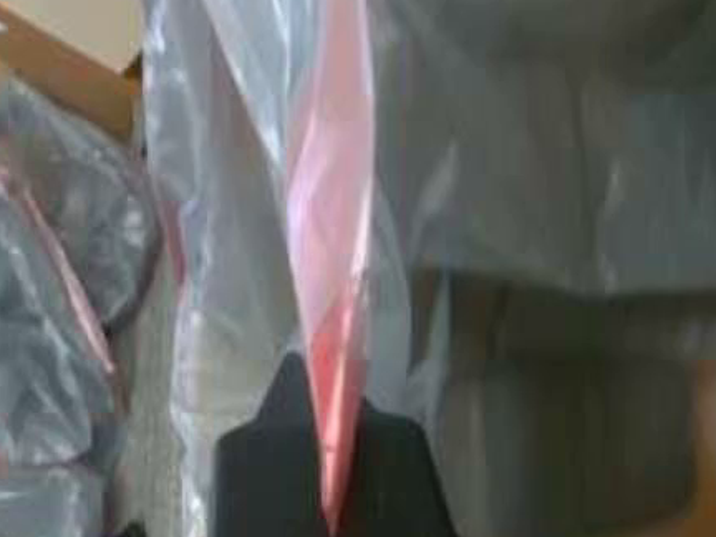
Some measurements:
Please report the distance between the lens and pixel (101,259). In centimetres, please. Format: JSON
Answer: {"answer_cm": 97.1}
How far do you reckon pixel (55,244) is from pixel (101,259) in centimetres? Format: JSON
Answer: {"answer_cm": 6.1}
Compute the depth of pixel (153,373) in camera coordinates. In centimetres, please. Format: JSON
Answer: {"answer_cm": 94.3}
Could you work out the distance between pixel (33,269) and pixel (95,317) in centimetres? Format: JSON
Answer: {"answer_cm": 8.4}
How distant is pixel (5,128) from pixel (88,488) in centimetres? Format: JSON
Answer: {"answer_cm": 38.3}
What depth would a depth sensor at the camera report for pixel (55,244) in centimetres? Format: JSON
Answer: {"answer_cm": 93.1}
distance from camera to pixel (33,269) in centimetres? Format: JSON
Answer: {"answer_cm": 89.7}
